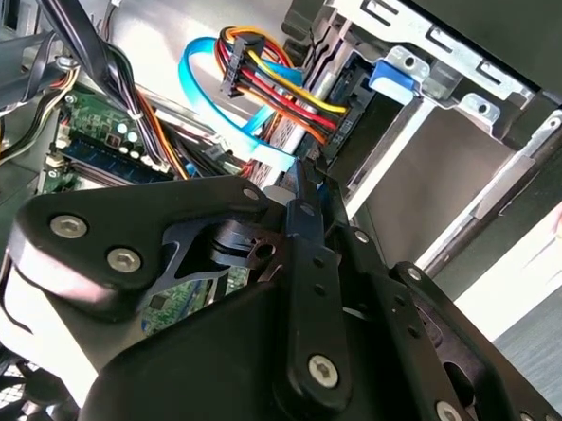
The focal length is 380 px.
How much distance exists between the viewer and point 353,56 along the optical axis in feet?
0.49

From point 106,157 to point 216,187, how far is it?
230mm

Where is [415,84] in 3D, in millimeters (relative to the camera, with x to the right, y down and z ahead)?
(52, -49, 144)

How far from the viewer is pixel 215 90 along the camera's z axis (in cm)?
30.1

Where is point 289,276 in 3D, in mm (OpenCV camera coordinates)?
(2, 15, 85)

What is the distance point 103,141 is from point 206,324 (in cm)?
28.1

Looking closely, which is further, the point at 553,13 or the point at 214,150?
the point at 214,150

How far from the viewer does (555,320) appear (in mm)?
1589

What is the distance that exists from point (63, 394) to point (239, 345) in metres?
0.33

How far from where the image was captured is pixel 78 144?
0.30 metres

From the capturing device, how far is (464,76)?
0.14m

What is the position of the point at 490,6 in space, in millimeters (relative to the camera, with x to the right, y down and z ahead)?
(65, -63, 115)

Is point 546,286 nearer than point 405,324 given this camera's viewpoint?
No

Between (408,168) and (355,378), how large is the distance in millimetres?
216

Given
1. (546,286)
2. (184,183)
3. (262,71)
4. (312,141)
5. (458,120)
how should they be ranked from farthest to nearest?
(546,286)
(458,120)
(312,141)
(262,71)
(184,183)

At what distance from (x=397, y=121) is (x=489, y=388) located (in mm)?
106

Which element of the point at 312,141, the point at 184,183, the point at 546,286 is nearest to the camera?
the point at 184,183

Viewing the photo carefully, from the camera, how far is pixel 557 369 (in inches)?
69.15

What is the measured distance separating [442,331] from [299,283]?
0.156 ft

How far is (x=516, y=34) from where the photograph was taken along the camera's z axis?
119mm

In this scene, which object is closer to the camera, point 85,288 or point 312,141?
point 85,288

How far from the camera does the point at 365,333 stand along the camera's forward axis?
87 millimetres

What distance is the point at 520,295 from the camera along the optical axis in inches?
16.09
